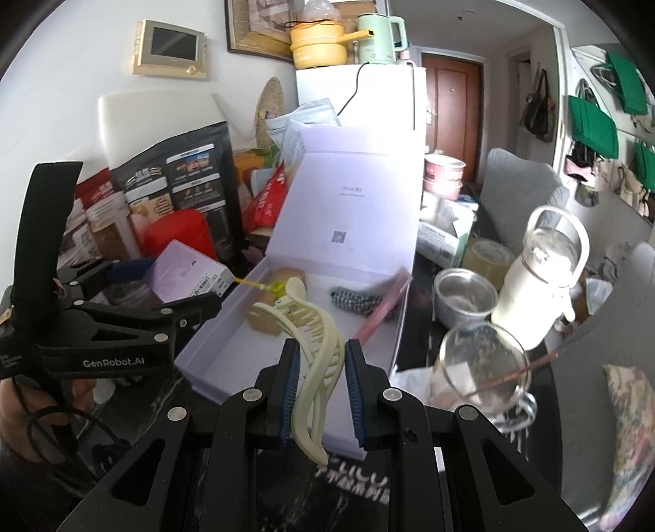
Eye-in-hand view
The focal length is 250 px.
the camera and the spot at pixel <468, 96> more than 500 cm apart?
Nope
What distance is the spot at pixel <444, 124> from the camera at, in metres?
2.82 m
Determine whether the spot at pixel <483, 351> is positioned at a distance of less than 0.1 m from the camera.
Nope
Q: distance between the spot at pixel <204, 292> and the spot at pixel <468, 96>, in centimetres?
400 cm
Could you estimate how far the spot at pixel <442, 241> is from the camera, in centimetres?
40 cm
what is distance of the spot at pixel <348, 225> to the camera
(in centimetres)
36 cm
